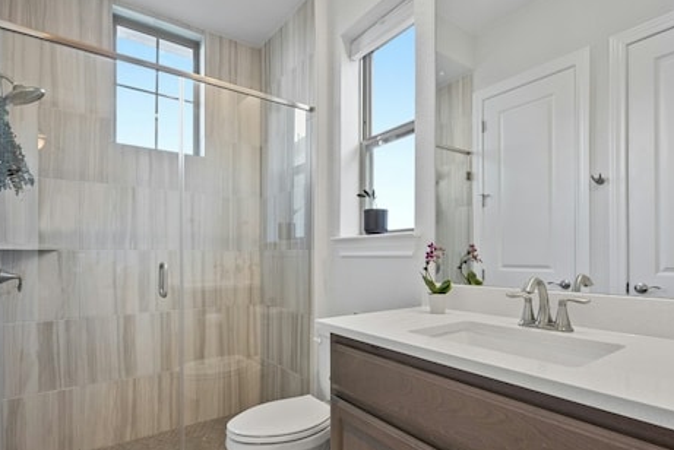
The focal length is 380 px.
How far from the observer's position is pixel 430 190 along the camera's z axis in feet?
5.34

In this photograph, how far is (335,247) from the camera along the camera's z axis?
218 centimetres

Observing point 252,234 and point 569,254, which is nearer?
point 569,254

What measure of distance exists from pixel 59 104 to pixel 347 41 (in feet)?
4.90

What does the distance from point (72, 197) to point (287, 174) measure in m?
1.11

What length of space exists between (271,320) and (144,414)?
0.83m

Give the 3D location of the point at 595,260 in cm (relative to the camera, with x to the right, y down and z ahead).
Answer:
(76, 11, 107)

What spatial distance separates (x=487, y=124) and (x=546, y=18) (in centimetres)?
36

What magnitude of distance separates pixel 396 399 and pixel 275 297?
58.0 inches

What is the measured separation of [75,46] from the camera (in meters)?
1.91

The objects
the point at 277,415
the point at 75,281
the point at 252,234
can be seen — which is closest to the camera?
the point at 277,415

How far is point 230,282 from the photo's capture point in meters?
2.27

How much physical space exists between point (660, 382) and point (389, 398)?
0.58 metres

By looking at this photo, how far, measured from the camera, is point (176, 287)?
211 centimetres

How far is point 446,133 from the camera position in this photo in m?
1.58

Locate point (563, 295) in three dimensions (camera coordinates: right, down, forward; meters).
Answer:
(0.70, 0.22, 1.12)

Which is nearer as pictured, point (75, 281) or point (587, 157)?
point (587, 157)

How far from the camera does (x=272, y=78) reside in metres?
2.80

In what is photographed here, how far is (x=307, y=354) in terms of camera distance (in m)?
2.21

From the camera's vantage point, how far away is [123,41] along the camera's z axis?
2566 millimetres

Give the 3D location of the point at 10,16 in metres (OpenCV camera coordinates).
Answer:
(-1.70, -1.07, 2.18)

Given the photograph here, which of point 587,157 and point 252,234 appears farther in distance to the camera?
point 252,234

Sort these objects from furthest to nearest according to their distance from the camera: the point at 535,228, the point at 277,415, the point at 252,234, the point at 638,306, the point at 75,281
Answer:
the point at 252,234 → the point at 75,281 → the point at 277,415 → the point at 535,228 → the point at 638,306
